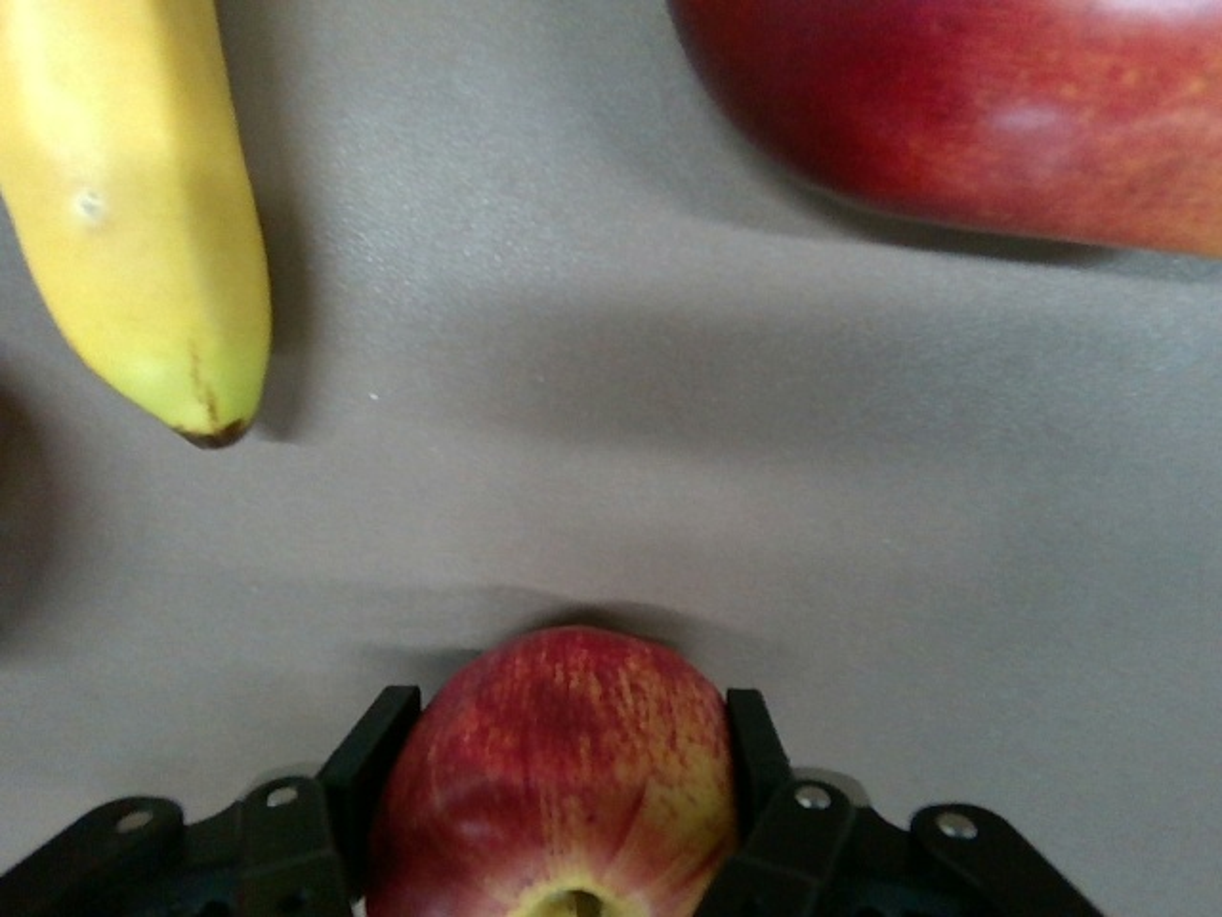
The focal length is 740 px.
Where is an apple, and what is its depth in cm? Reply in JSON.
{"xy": [562, 782], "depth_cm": 11.5}
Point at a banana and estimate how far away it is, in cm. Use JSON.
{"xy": [125, 182], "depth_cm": 11.8}
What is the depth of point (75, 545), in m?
0.167
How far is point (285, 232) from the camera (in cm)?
15.1
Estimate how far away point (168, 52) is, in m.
0.119
